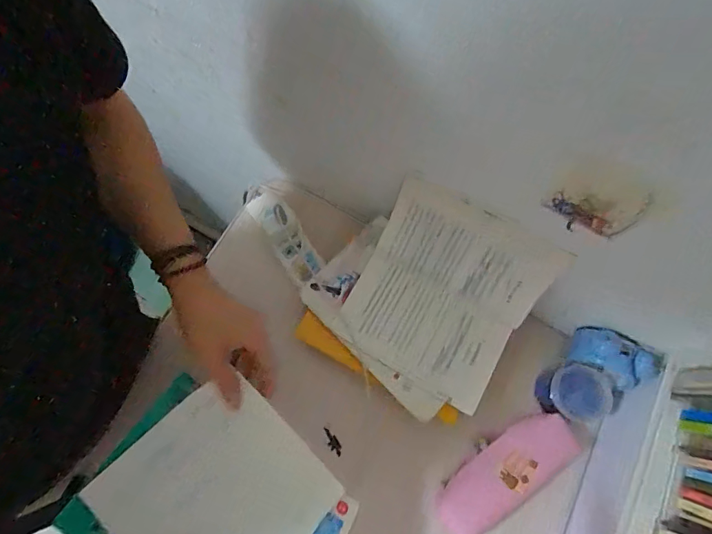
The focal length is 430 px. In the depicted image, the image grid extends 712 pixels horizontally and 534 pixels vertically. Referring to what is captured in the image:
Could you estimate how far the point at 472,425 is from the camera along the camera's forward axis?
60.1 centimetres

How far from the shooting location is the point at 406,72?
1.183ft

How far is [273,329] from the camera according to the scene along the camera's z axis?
56.1cm

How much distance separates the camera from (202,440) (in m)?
0.42

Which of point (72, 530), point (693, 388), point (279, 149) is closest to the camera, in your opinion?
point (72, 530)

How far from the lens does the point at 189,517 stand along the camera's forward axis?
0.40 m

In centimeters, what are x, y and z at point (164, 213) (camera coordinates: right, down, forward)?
(-18.3, -5.2, 39.9)

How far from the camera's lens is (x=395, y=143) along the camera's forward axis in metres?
0.46

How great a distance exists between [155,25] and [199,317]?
35.8 centimetres

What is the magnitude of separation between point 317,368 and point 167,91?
443 millimetres

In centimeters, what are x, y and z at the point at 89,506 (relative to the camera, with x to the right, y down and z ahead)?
(-23.9, 21.4, 37.8)

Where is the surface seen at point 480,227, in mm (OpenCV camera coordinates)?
(144, -46, 499)

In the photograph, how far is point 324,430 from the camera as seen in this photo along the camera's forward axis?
1.870ft

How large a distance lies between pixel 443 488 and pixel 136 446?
372 mm

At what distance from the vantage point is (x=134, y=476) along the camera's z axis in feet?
1.31

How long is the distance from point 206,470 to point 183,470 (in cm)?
2.1

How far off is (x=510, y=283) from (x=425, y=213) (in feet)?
0.44

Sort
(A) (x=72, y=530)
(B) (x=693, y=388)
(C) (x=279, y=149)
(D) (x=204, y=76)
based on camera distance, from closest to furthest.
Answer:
(A) (x=72, y=530) < (B) (x=693, y=388) < (D) (x=204, y=76) < (C) (x=279, y=149)

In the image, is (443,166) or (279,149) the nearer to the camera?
(443,166)

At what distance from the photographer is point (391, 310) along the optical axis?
1.832 feet

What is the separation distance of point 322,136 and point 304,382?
31.8 centimetres

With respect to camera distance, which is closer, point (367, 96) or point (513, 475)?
point (367, 96)
